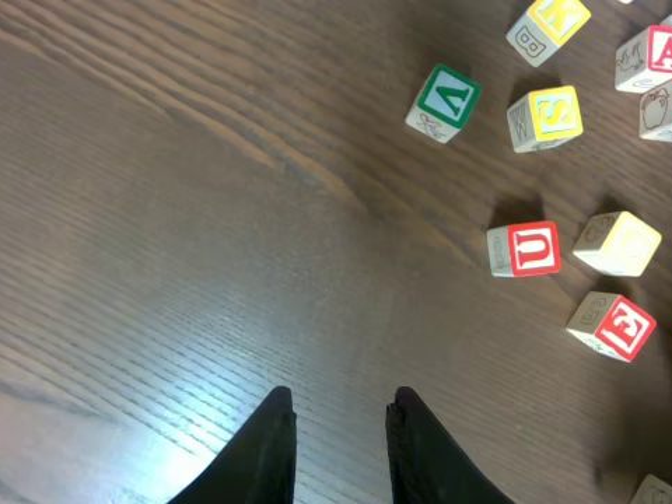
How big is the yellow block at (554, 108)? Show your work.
Physical size ≈ 3.0 cm
Edges: (551, 88), (560, 138)
Apparent size = √((560 − 551)² + (138 − 88)²) = 51 px
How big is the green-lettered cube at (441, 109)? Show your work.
Physical size ≈ 3.9 cm
Edges: (428, 134), (461, 74)
Apparent size = √((461 − 428)² + (134 − 74)²) = 68 px
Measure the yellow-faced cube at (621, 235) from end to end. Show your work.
Physical size ≈ 4.0 cm
Edges: (600, 272), (634, 215)
Apparent size = √((634 − 600)² + (272 − 215)²) = 66 px
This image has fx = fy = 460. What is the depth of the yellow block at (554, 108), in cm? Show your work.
Distance from the camera = focal length × physical size / apparent size = 460 × 3.0 / 51 = 27.1 cm
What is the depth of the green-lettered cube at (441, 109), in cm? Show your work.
Distance from the camera = focal length × physical size / apparent size = 460 × 3.9 / 68 = 26.4 cm
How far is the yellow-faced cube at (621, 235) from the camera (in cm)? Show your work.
Distance from the camera = focal length × physical size / apparent size = 460 × 4.0 / 66 = 27.9 cm
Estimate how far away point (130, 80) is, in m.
0.282
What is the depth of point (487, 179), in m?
0.295
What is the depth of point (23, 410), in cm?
27.1
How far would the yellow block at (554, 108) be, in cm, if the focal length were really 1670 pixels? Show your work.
Distance from the camera = focal length × physical size / apparent size = 1670 × 3.0 / 51 = 98.2 cm
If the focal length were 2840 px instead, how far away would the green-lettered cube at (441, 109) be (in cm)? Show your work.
Distance from the camera = focal length × physical size / apparent size = 2840 × 3.9 / 68 = 162.9 cm
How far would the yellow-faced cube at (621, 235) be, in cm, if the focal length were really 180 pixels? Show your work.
Distance from the camera = focal length × physical size / apparent size = 180 × 4.0 / 66 = 10.9 cm
